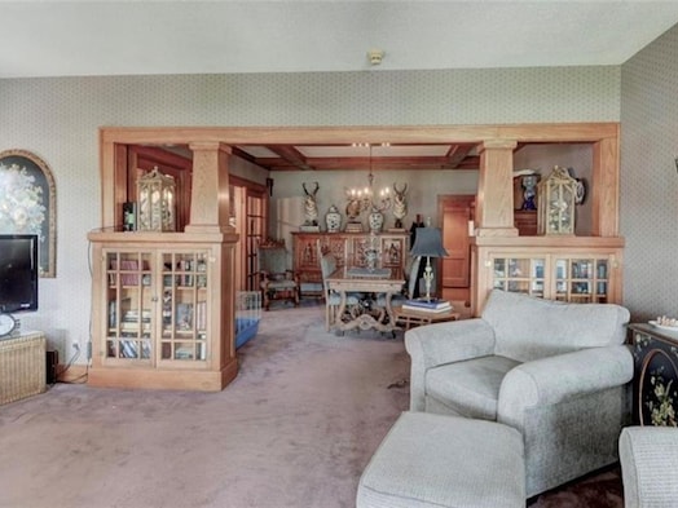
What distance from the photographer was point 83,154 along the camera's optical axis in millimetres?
3464

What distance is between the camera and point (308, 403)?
122 inches

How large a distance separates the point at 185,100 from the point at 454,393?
2940 millimetres

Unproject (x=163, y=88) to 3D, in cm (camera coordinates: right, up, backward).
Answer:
(-142, 134, -340)

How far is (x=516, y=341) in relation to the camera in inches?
104

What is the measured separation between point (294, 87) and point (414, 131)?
3.31 feet

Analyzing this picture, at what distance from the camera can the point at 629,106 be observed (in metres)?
3.04

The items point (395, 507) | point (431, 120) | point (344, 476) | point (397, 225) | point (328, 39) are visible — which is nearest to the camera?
point (395, 507)

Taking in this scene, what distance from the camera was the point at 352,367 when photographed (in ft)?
12.9

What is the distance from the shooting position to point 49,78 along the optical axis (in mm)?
3444

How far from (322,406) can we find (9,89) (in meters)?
3.64

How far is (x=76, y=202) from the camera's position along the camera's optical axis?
11.4 ft

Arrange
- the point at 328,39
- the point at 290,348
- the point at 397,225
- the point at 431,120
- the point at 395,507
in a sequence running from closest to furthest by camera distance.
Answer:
the point at 395,507 → the point at 328,39 → the point at 431,120 → the point at 290,348 → the point at 397,225

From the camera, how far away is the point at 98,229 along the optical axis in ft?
11.2

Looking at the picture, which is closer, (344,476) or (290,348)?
(344,476)

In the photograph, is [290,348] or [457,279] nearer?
[290,348]

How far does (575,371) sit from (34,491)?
2.64 meters

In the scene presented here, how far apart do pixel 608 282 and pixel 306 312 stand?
4.37 metres

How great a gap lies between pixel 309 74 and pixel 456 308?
105 inches

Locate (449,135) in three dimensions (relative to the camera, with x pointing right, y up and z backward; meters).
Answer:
(0.85, 0.91, -3.26)

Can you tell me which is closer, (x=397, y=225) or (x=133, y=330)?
(x=133, y=330)

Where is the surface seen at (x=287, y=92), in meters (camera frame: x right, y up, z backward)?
(-0.41, 1.28, -3.34)

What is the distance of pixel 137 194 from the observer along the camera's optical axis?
3.51 meters
